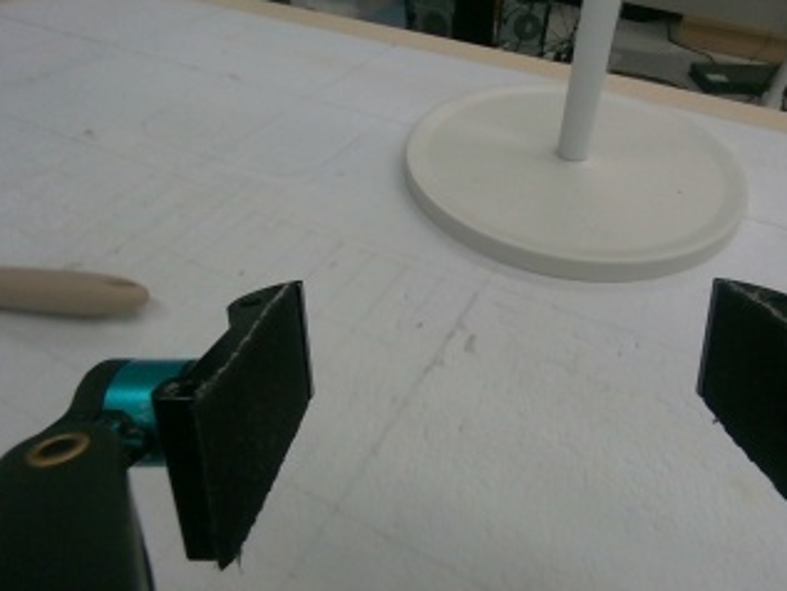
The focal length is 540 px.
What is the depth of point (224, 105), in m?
0.395
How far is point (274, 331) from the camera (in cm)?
8.8
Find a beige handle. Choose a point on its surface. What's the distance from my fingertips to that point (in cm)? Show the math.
Where the fingertips would meet: at (491, 323), depth: about 11.2 cm
Beige handle: at (48, 291), depth: about 23.3 cm
Ahead = object depth - fingertip depth = 23.3 - 11.2 = 12.1 cm
Right of the fingertips: about -18.3 cm
Down from the fingertips: about -0.7 cm
Total distance = sqrt(ahead^2 + right^2 + down^2) = sqrt(12.1^2 + (-18.3)^2 + (-0.7)^2) = 21.9 cm
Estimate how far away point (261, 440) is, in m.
0.081
